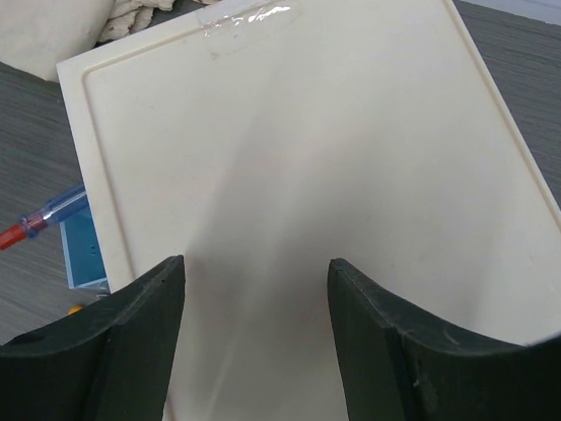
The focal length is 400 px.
Now determine: point <487, 310> or point <189, 136>, which is farther from the camera?

point <189, 136>

Let me know the depth of point <177, 274>. In centimeters, please. Leave out the unit.

13.6

Estimate the distance that separates point <252, 79> and point <177, 274>. In centimeters, please. Leave out the unit.

8.9

Which lies at a shorter distance from the camera: point <10, 311> or point <252, 79>?

point <252, 79>

Say how far point <515, 163> is from point <10, 311>. In centimeters, please. Leave out the unit.

45.7

